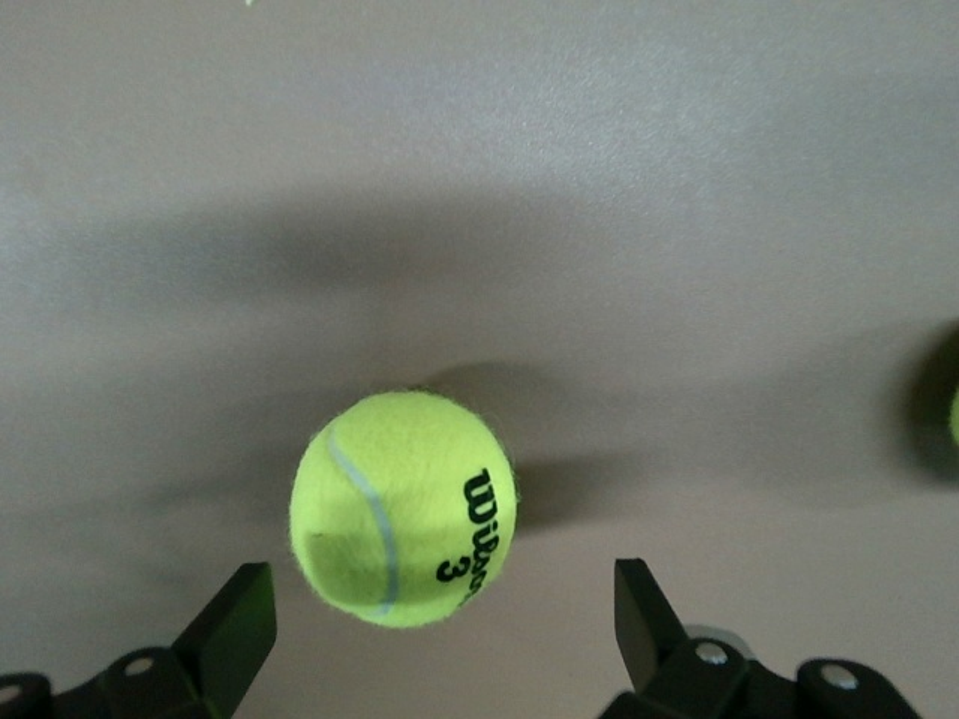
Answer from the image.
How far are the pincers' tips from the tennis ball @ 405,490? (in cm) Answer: 3.4
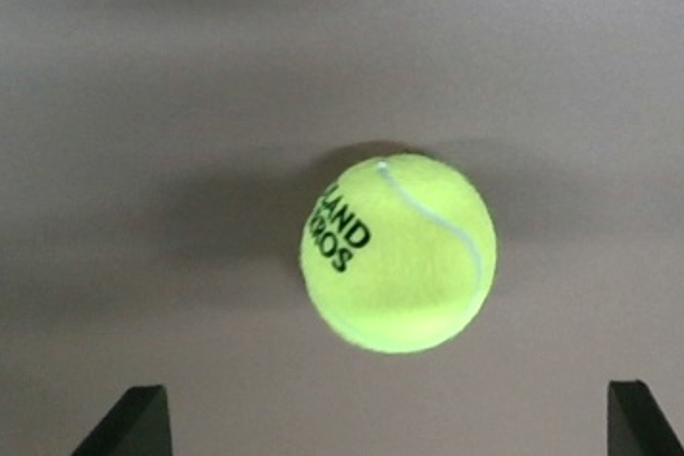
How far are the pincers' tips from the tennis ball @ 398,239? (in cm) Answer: 7.3
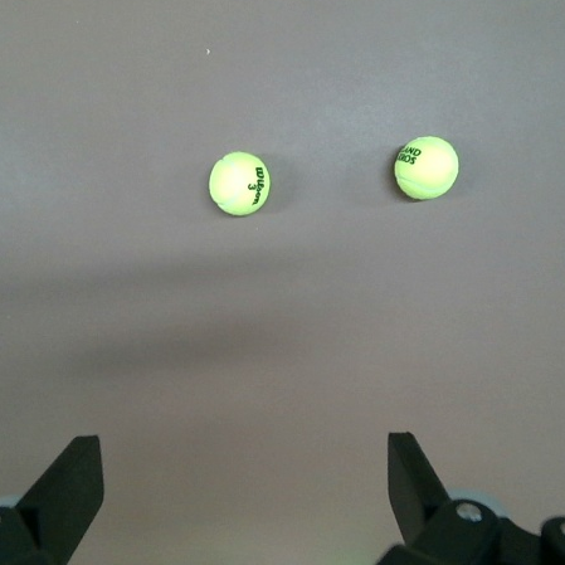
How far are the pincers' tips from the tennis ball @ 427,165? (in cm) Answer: 41.8
